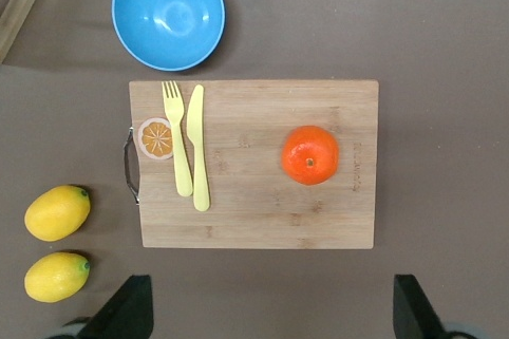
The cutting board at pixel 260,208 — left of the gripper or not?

Yes

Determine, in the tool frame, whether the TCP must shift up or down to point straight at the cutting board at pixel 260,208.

down

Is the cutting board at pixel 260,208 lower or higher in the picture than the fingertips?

Higher

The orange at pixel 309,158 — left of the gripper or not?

No

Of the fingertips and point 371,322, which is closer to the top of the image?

The fingertips

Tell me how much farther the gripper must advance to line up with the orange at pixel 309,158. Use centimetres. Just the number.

33.2

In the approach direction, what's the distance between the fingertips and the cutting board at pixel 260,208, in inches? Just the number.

15.8

